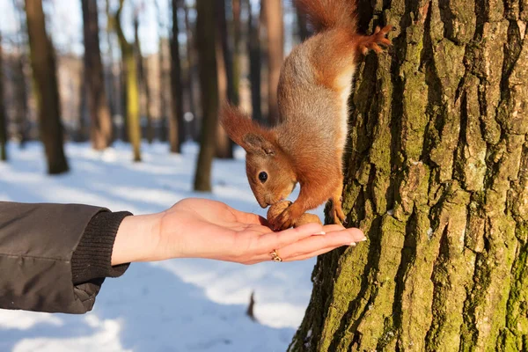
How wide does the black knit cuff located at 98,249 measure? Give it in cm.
about 7.5 centimetres
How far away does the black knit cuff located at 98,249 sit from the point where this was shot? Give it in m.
about 0.698 metres
